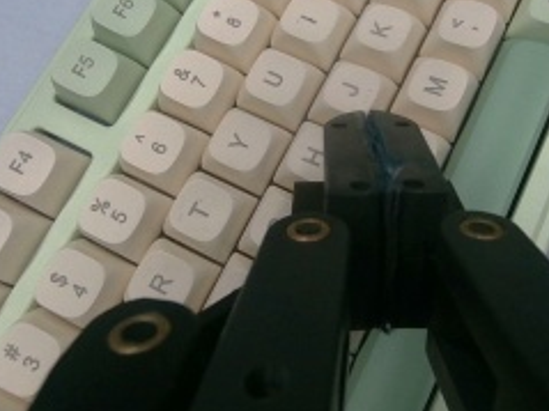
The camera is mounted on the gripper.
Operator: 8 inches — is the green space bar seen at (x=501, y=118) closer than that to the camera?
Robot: yep
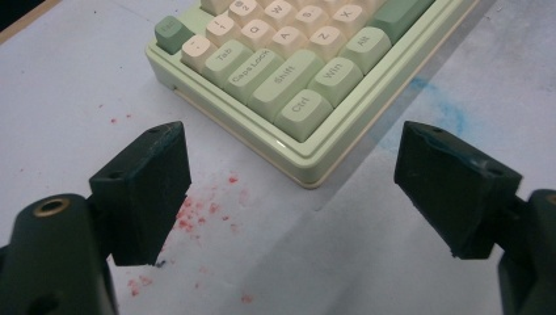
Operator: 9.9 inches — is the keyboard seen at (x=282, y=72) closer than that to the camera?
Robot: yep
